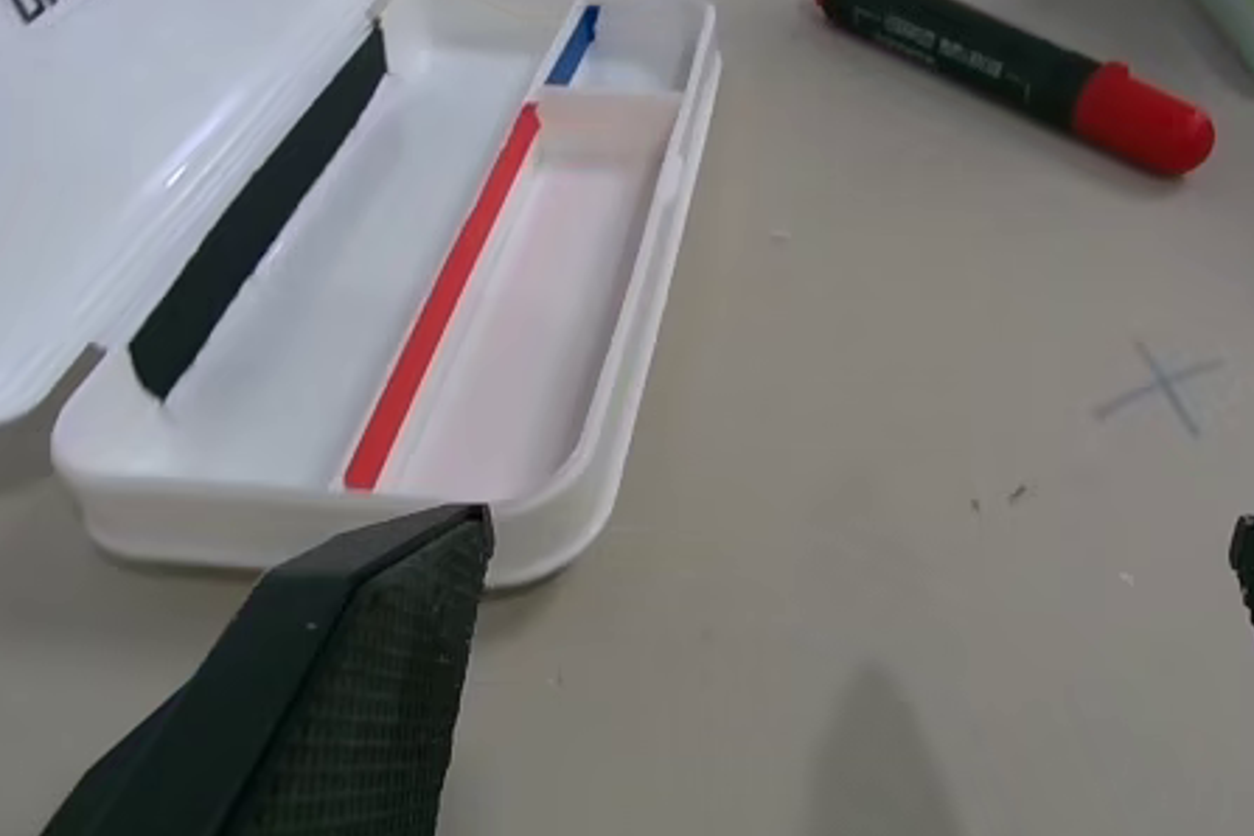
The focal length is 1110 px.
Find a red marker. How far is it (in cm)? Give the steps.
Location: (1067, 91)
Edge pixels: (998, 98), (1027, 35)
Size in the image = √((1027 - 998)² + (98 - 35)²) = 69 px
True size ≈ 1.8 cm
Depth = focal length · true size / size in the image = 1110 · 1.8 / 69 = 29.0 cm
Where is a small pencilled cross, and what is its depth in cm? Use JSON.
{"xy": [1168, 380], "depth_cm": 20.9}
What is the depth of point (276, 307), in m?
0.211
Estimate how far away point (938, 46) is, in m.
0.294
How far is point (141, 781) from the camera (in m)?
0.060
